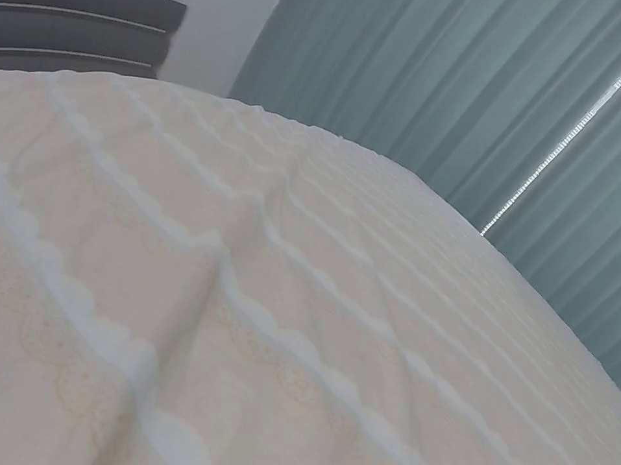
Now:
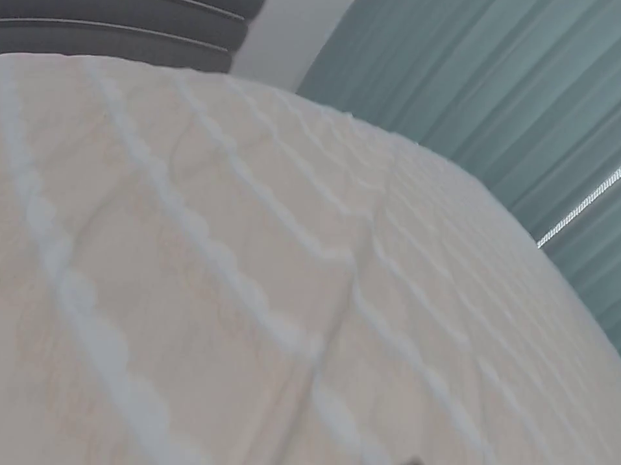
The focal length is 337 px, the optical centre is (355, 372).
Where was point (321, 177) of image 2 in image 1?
[207, 162]
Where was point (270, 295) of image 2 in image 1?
[98, 297]
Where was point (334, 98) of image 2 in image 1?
[265, 105]
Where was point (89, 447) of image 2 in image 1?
out of view
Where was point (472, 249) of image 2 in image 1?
[402, 233]
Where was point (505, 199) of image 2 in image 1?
[445, 190]
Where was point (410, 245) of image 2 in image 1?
[318, 228]
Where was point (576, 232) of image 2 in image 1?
[519, 216]
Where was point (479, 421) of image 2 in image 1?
[408, 429]
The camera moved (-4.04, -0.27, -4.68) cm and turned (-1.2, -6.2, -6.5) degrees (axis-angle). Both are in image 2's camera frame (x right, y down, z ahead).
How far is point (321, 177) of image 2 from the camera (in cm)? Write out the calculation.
Same point in image 1: (207, 162)
Lens distortion: too large to triangulate
Depth ≈ 27.8 cm
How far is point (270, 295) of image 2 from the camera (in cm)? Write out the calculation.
Same point in image 1: (98, 297)
Lens distortion: too large to triangulate
Depth ≈ 16.6 cm
